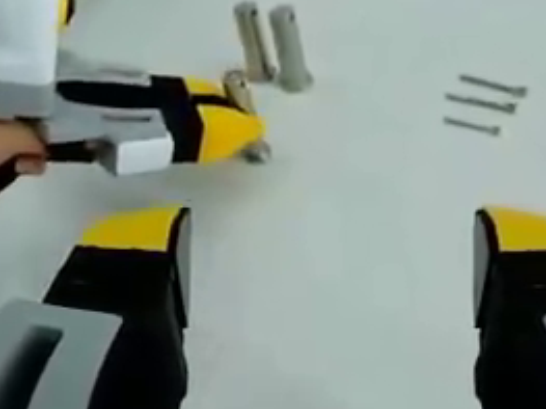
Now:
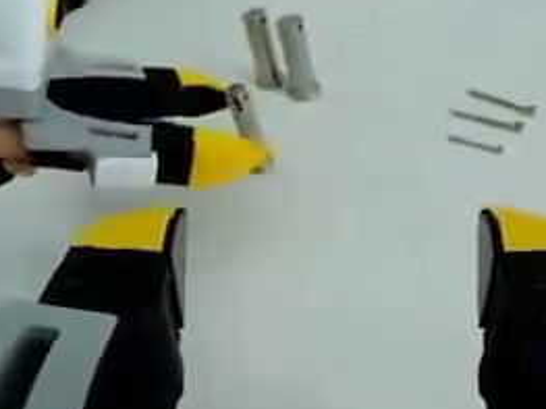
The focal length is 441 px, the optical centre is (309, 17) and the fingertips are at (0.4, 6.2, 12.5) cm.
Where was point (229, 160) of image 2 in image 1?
[235, 139]
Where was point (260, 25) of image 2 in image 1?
[251, 19]
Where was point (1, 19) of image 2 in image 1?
[14, 12]
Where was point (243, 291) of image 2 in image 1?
[247, 280]
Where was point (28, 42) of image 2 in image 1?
[41, 35]
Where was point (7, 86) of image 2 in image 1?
[20, 81]
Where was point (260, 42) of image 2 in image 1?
[251, 36]
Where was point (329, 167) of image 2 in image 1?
[325, 154]
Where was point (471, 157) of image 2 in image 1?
[467, 138]
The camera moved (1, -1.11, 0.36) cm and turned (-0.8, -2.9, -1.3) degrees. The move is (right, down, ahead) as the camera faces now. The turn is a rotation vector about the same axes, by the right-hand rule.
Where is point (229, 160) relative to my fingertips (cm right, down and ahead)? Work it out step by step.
In image 1: (235, 139)
Lens distortion: too large to triangulate
Depth ~ 20.6 cm
Right of the camera ~ -4.0 cm
Down from the camera ~ 7.0 cm
Offset = (right, down, depth) - fingertips = (-4.0, 7.0, 20.6) - (0.4, 6.2, 12.5) = (-4.4, 0.8, 8.1) cm
Would closing now pinch that exact spot? no
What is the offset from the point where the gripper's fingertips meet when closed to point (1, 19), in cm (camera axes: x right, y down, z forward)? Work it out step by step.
In image 1: (14, 12)
Lens distortion: too large to triangulate
Depth ~ 15.3 cm
Right of the camera ~ -13.0 cm
Down from the camera ~ 0.1 cm
Offset = (right, down, depth) - fingertips = (-13.0, 0.1, 15.3) - (0.4, 6.2, 12.5) = (-13.4, -6.1, 2.8) cm
Would closing now pinch that exact spot? no
